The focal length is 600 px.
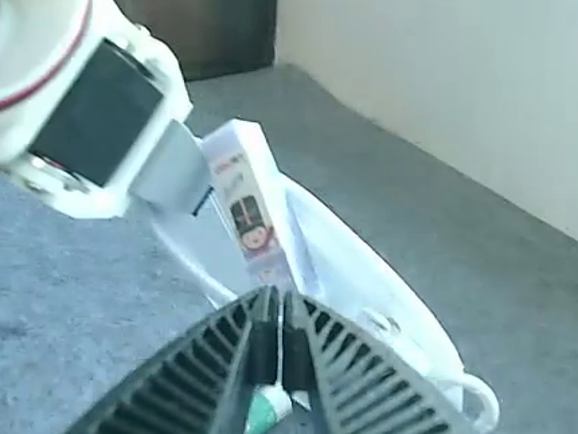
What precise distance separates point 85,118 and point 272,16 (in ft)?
2.20

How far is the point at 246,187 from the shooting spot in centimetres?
18.8

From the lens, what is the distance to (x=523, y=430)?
0.37m

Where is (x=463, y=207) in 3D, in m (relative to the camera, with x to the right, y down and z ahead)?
(0.166, -0.009, 0.570)

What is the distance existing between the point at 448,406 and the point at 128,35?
114mm

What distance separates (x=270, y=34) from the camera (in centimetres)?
79.5

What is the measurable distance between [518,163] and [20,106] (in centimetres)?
51.0

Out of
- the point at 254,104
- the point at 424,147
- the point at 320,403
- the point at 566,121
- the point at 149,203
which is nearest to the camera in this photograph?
the point at 320,403

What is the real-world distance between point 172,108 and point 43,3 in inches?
1.65

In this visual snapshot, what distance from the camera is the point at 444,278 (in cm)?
48.3

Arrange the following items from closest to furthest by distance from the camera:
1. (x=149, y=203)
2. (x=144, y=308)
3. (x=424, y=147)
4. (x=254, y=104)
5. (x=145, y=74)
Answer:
1. (x=145, y=74)
2. (x=149, y=203)
3. (x=144, y=308)
4. (x=424, y=147)
5. (x=254, y=104)

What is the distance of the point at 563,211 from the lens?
54.1cm

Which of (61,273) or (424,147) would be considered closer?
(61,273)

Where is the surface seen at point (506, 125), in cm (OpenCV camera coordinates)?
(20.5, -8.6, 56.0)

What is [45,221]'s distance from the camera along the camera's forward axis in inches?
20.17

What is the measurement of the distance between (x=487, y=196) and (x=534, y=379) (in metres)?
0.23

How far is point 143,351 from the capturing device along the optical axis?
405mm

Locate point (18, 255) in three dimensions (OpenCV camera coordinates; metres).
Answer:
(-0.204, 0.029, 0.474)

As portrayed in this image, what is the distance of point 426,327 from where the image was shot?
0.18 m

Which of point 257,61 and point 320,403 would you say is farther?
point 257,61

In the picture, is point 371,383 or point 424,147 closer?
point 371,383

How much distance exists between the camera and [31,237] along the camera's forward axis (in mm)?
494

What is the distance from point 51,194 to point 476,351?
343 millimetres
